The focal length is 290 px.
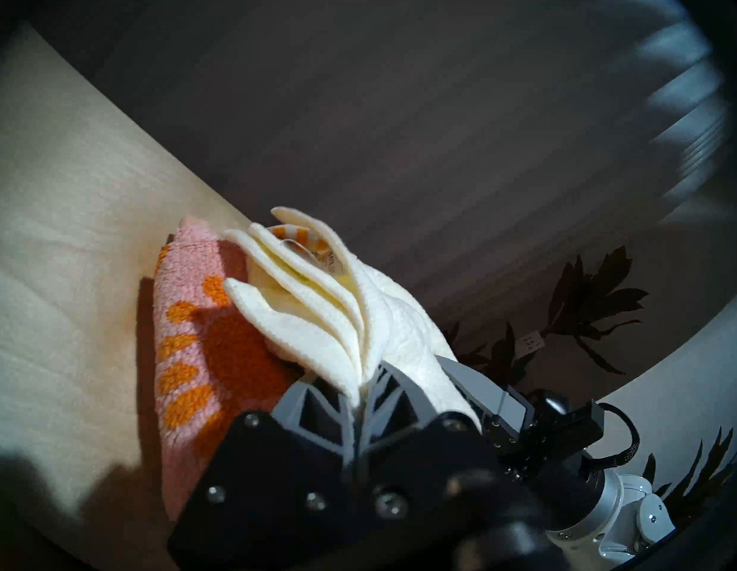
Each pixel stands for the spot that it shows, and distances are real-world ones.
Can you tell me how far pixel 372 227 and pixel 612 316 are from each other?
41.80 inches

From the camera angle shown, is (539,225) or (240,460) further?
(539,225)

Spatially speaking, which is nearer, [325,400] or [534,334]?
[325,400]

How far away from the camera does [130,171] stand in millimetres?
193

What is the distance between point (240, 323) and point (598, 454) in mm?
982

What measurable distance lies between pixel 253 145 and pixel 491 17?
0.701 m

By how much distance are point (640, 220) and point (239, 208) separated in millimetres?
1751

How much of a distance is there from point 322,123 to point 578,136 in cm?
84.1

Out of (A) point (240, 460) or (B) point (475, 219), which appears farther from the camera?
(B) point (475, 219)

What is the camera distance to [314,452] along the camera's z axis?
2.77 inches

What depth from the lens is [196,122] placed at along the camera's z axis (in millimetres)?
656

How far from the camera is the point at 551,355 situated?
118.0 cm

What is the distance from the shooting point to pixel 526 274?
127.7 centimetres

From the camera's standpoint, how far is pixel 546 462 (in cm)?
18.3

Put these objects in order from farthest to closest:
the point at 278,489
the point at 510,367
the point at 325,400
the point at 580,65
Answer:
the point at 510,367, the point at 580,65, the point at 325,400, the point at 278,489

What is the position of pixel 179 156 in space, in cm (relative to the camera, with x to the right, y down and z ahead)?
(-50.8, -34.8, 70.4)

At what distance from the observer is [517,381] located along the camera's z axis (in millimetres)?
1215

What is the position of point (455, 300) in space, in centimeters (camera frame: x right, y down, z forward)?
(39.1, 6.7, 129.8)

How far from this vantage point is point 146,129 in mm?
634

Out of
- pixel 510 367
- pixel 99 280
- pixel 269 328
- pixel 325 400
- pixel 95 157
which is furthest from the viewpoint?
pixel 510 367

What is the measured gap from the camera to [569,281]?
1.177 metres

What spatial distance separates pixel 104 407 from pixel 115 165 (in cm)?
17.7

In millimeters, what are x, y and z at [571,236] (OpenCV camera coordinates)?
(870, -208, 1166)
